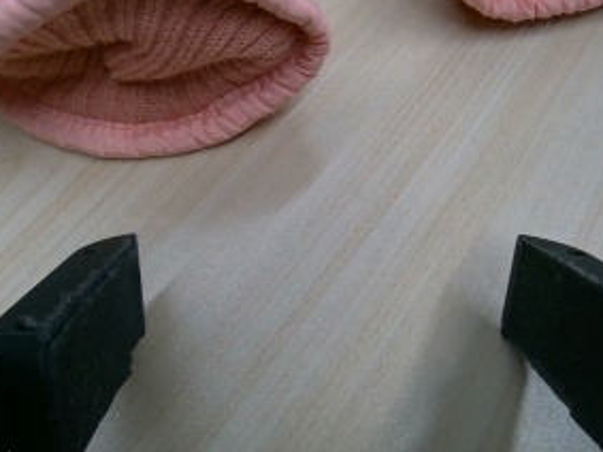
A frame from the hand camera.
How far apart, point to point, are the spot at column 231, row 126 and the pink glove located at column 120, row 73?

0.029 m

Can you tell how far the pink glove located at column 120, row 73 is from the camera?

0.107 m

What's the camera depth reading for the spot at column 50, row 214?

0.114 m

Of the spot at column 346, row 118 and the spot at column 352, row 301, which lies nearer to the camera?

the spot at column 352, row 301

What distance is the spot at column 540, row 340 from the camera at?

0.082 m

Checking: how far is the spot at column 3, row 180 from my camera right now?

0.118 m

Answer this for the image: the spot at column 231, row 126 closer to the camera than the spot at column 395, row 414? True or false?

false

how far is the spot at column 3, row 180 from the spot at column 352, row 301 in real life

0.095 m

